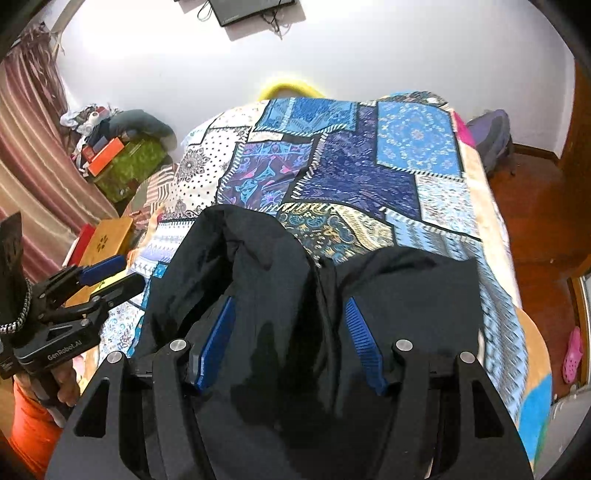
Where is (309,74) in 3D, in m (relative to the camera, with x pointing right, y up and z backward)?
(0.123, 0.916, -0.979)

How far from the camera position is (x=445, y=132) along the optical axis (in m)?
0.394

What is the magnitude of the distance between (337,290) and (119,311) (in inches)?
19.15

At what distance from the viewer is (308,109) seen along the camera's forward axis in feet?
1.702

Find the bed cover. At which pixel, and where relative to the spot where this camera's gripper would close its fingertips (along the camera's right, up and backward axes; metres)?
(369, 166), offset (0.166, 0.193, -0.290)

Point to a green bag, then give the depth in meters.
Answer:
[129,166], 1.181 meters

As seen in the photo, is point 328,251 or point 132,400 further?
point 328,251

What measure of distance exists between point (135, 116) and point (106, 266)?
1466mm

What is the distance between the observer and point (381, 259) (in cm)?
20.0

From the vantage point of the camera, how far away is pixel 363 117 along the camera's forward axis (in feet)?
1.438

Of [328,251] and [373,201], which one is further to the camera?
[373,201]

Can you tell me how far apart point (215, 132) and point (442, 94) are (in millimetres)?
1259

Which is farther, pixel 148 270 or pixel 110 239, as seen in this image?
pixel 110 239

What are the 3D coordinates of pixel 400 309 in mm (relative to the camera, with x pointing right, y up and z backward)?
(98, -56, -174)

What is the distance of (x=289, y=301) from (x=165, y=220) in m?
0.498

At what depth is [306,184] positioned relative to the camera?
347 mm

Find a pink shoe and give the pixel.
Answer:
[573,355]

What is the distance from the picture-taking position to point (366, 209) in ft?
1.001

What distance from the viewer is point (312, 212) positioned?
30.3cm

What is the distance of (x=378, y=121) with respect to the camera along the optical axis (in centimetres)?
43.2
